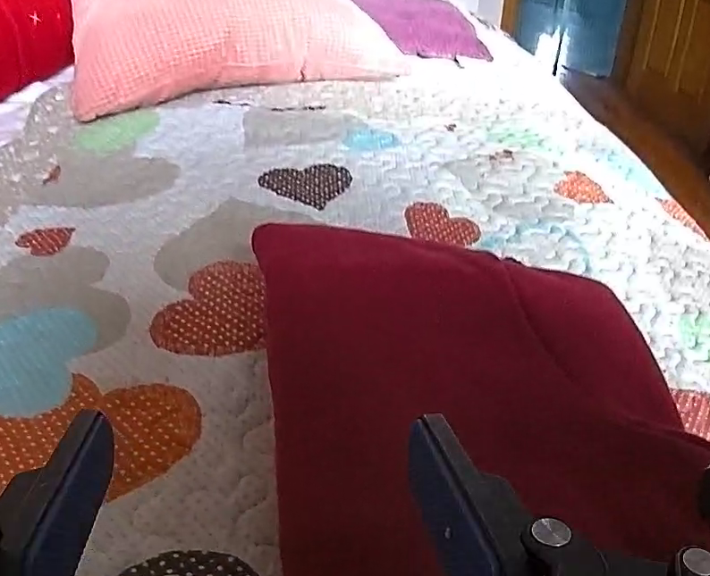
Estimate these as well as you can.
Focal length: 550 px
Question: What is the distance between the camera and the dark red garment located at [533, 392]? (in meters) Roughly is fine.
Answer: 0.22m

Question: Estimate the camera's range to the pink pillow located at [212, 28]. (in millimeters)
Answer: 530mm

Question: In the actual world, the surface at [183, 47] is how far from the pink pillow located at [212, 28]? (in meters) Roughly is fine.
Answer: 0.04m

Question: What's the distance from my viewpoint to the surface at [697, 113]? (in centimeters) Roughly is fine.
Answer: 218cm

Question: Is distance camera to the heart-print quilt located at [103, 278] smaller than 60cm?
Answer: yes

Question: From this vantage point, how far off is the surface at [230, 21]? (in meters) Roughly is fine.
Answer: 0.54m

